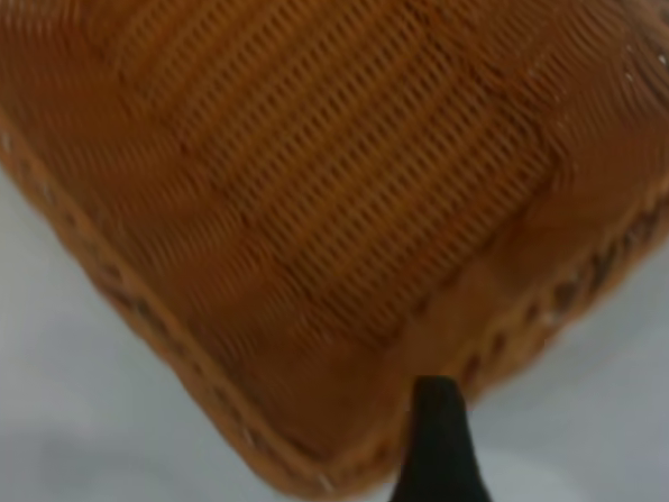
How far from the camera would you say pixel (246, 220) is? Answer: 0.315m
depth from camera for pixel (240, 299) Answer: 0.274m
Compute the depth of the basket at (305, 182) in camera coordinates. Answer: 0.312m
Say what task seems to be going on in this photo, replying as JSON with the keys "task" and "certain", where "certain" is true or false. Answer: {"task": "moving a gripper over or near an empty woven basket, perhaps to pick it up or put something in it", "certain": false}
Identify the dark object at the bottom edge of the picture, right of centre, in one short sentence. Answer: It looks like the black tip of the gripper.
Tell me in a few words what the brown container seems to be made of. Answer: Woven wicker or rattan-like strands
